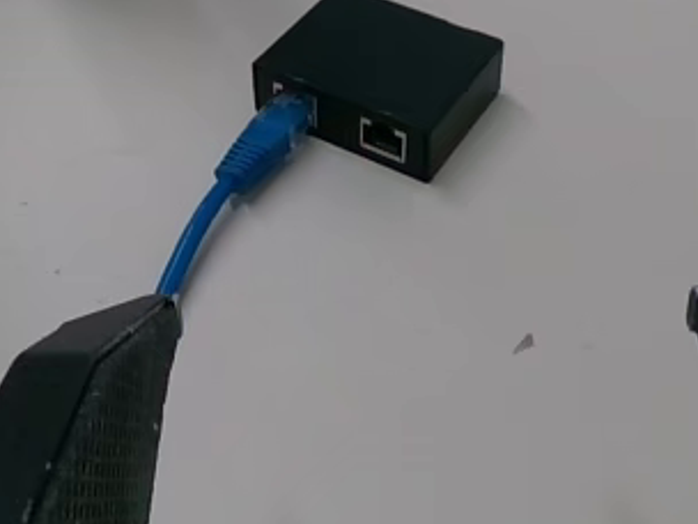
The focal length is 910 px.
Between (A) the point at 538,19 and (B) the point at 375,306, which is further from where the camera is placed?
(A) the point at 538,19

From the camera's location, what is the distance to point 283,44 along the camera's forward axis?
243 millimetres

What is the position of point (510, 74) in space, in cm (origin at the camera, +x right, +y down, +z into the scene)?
(4.7, -5.5, 26.4)

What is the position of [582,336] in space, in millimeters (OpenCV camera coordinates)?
(53, 17, 206)

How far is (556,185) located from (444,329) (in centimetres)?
5.6

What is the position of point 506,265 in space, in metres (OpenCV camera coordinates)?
(0.038, 0.001, 0.220)

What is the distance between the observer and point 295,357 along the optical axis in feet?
0.661

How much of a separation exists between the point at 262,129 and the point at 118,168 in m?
0.040

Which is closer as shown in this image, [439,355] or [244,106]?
[439,355]

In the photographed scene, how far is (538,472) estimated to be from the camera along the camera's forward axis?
0.596 feet

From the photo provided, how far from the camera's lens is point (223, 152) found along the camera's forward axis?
0.241 m

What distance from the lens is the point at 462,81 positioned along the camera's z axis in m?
0.235

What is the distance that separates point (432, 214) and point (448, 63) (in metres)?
0.042

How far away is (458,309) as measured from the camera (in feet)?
0.693

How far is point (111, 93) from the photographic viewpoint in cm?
25.6

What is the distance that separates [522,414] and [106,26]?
174 millimetres

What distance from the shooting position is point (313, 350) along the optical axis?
20.3 cm

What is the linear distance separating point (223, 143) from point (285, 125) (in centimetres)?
2.1

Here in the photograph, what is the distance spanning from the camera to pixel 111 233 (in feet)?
0.732

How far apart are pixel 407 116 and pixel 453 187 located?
0.92 inches
